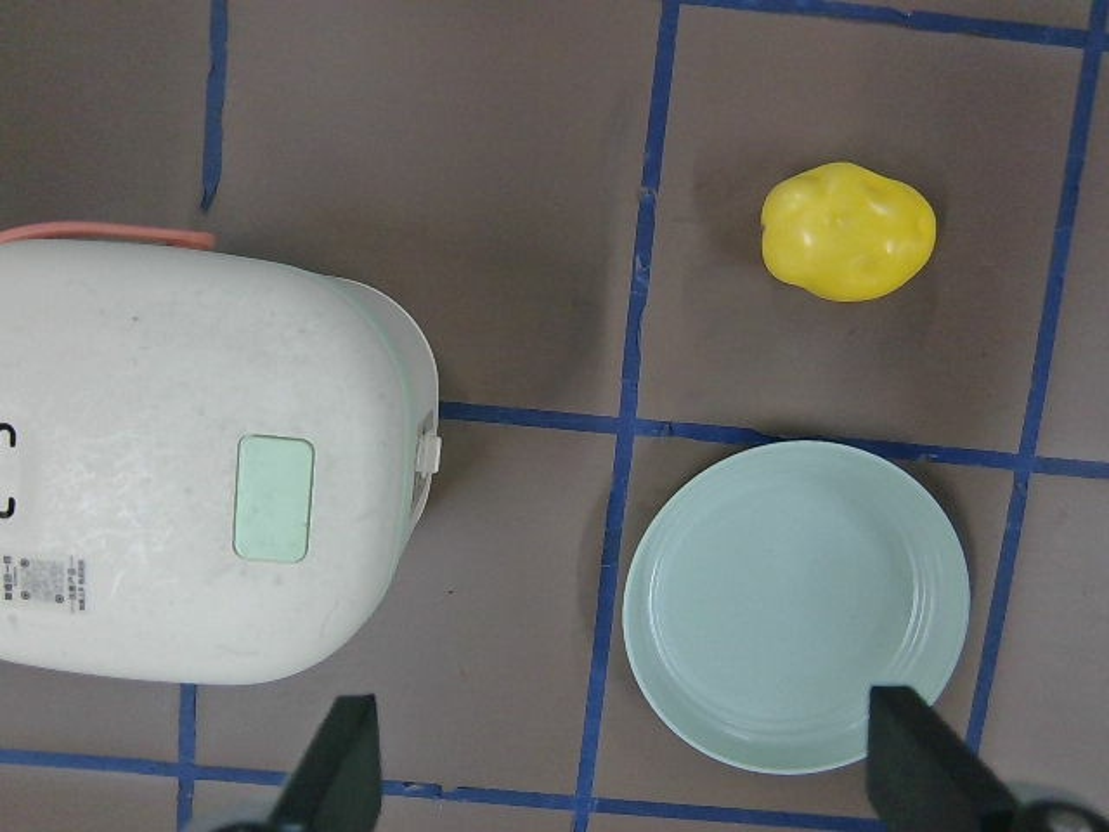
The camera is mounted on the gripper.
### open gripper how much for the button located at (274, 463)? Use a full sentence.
The true width of the button located at (274, 463) is 2.5 centimetres.

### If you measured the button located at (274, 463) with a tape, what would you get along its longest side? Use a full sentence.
Tip to tip, the button located at (274, 463) measures about 4.4 centimetres.

